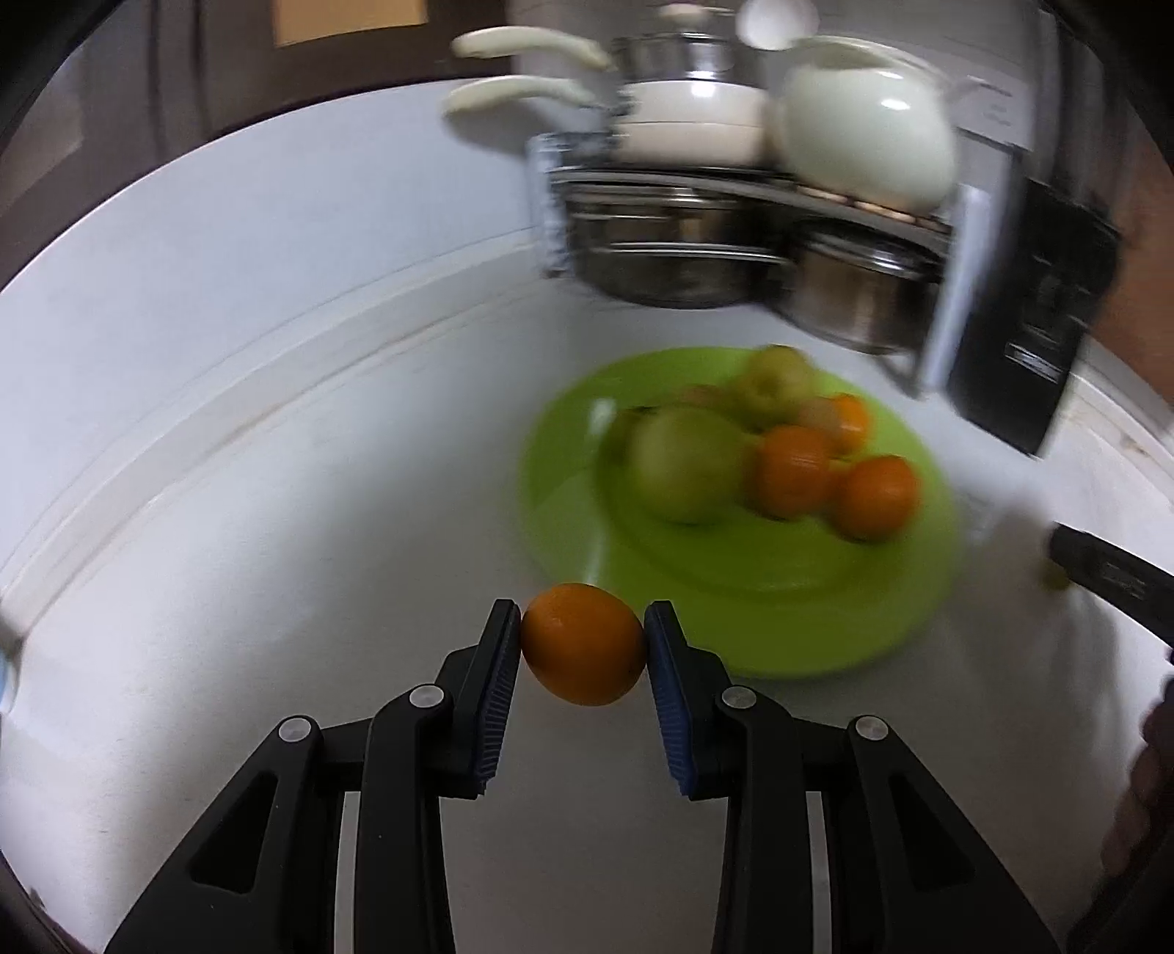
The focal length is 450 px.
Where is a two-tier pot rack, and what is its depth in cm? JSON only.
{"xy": [741, 183], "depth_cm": 26.0}
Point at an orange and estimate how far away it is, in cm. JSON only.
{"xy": [583, 645], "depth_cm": 10.7}
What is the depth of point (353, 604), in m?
0.18
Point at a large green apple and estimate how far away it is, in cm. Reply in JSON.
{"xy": [690, 466], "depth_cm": 16.9}
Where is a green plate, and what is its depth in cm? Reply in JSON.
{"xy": [770, 616], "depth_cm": 15.1}
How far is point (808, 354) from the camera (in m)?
0.32
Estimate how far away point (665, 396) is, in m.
0.26
